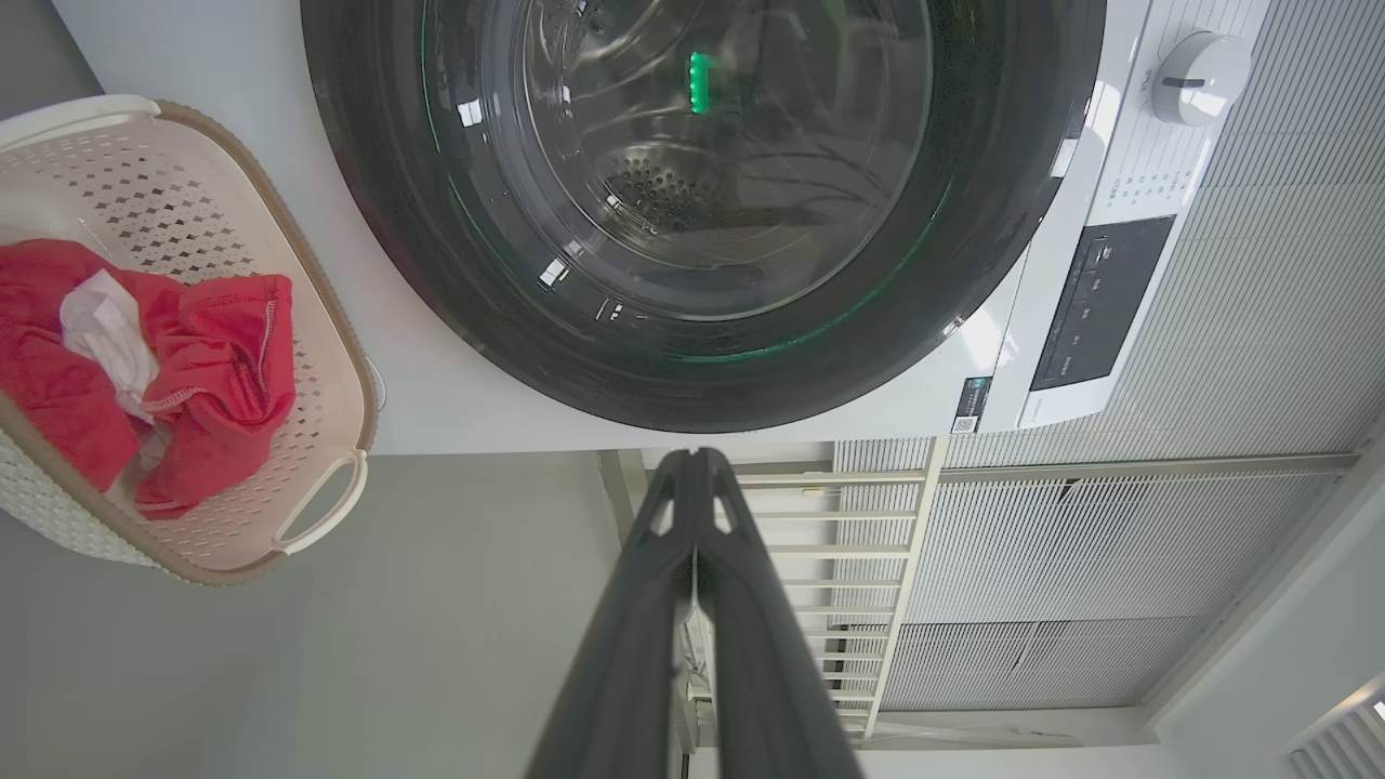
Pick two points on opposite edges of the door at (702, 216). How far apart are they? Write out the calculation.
Physical span ≈ 45.6 cm
Endpoints: (365, 216), (1042, 216)
Apparent span = 1042 - 365 = 677 px
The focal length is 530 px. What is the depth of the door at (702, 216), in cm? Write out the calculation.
Depth = focal length · physical span / apparent span = 530 · 45.6 / 677 = 35.7 cm
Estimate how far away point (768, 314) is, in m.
0.413
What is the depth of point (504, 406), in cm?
49.8
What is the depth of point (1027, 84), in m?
0.304
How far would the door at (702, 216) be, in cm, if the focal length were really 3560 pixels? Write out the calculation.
Depth = focal length · physical span / apparent span = 3560 · 45.6 / 677 = 239.8 cm
